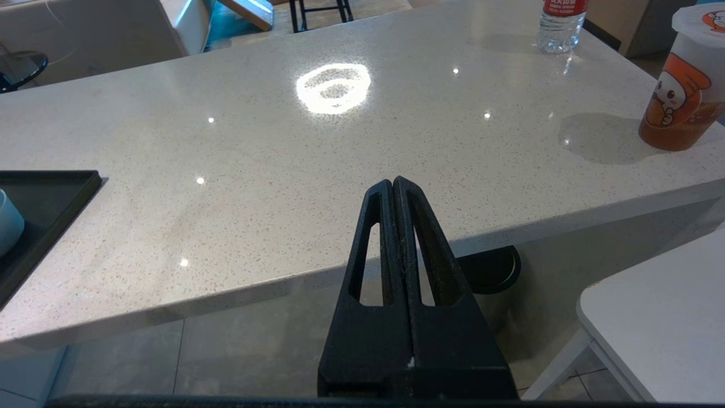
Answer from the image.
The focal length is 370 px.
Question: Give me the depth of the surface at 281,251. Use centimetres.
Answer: 37.5 cm.

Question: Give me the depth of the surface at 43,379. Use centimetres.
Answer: 101.3 cm.

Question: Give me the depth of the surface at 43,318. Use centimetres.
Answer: 35.7 cm.

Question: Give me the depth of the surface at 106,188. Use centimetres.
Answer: 47.8 cm.

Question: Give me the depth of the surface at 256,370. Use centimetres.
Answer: 107.1 cm.

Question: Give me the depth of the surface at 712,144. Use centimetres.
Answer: 39.6 cm.

